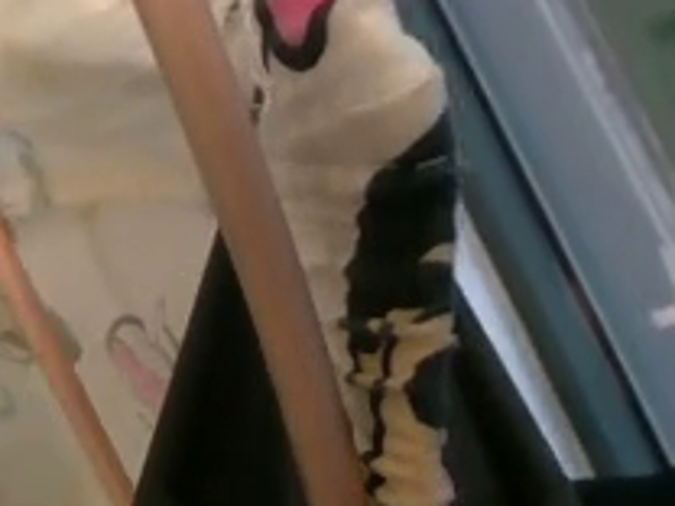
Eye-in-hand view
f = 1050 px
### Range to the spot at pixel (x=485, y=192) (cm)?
The spot at pixel (x=485, y=192) has a depth from the camera of 152.6 cm.

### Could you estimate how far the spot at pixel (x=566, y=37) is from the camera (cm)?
From the lens, the spot at pixel (x=566, y=37) is about 144.7 cm away.

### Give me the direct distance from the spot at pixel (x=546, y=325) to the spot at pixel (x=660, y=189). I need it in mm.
The Euclidean distance from the spot at pixel (x=546, y=325) to the spot at pixel (x=660, y=189) measures 244 mm.

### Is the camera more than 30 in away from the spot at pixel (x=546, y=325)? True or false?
true

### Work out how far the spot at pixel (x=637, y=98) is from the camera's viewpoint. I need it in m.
The z-distance from the camera to the spot at pixel (x=637, y=98) is 1.400 m.

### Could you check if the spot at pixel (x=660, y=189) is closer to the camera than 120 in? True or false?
true

